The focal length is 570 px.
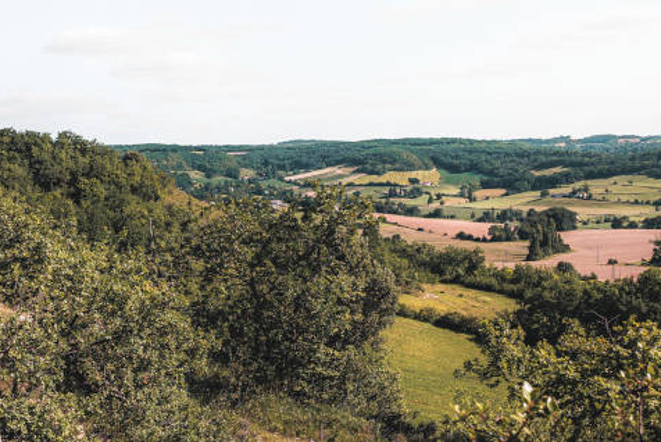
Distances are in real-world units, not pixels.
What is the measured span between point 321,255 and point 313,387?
20.6 feet

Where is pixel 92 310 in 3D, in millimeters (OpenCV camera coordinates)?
(-6240, 2397, 14063)

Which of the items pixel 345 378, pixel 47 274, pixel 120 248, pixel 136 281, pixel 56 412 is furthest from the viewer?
pixel 120 248

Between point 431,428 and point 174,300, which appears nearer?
point 174,300

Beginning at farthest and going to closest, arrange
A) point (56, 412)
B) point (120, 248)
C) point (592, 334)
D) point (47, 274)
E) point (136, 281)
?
point (120, 248) > point (592, 334) > point (136, 281) > point (47, 274) > point (56, 412)

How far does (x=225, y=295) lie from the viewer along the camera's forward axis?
90.3 ft

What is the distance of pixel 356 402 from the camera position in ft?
92.1

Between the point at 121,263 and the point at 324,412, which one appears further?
the point at 324,412

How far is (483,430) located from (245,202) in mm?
24502

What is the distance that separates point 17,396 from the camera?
38.1ft

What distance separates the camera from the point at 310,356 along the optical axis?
84.3ft

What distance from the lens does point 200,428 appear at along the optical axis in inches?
739

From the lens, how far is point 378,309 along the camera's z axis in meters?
36.2

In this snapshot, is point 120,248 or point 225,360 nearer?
point 225,360

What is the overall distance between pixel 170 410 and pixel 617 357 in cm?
1772

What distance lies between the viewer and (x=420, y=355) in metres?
72.8

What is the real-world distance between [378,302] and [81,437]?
26824 mm

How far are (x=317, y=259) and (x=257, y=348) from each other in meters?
5.20

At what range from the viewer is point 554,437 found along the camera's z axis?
26.2 meters

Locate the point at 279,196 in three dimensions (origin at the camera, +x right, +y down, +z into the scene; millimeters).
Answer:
(-3293, -1382, 34454)

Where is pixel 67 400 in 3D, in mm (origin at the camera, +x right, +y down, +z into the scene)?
(-6072, 4210, 12306)

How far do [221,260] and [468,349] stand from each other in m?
58.2

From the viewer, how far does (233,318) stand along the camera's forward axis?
1070 inches
